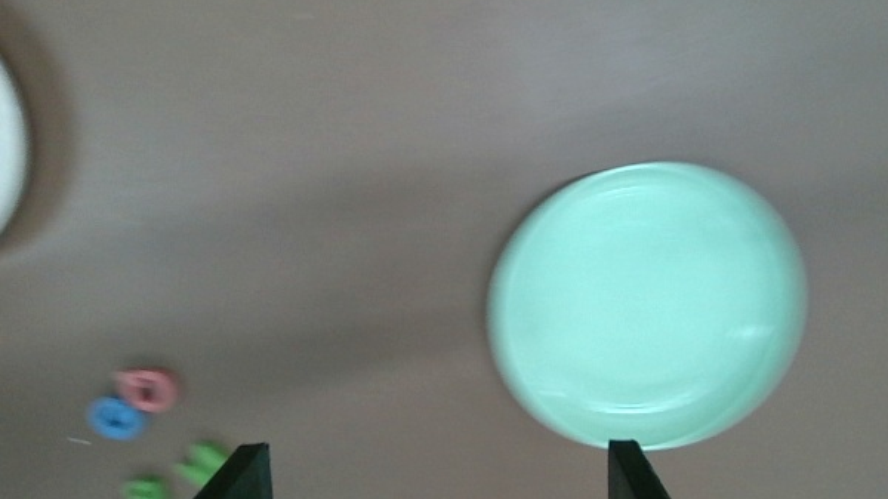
Tell me the along-axis distance from the gripper's tips to the mint green plate at column 646, row 307.
23.1 cm

How much left-right adjustment before the fingers are lined up with the mint green plate at column 646, row 307?
right 13.0 cm

